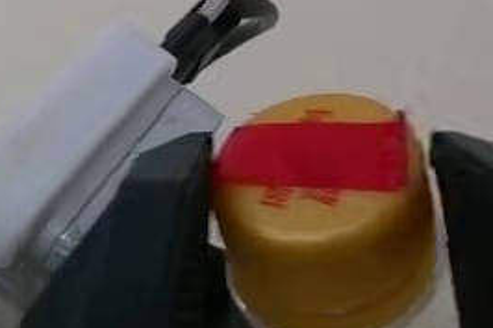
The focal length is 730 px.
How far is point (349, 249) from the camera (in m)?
0.085
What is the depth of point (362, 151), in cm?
9.4
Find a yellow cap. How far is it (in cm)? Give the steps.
Pixel: (327, 202)
Opposite edges: (225, 247), (432, 205)
Span in the image = √((432 - 225)² + (247 - 205)²) = 211 px
Actual span ≈ 2.6 cm
Distance from the camera = focal length · actual span / span in the image = 730 · 2.6 / 211 = 9.0 cm
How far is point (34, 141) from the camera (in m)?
0.126
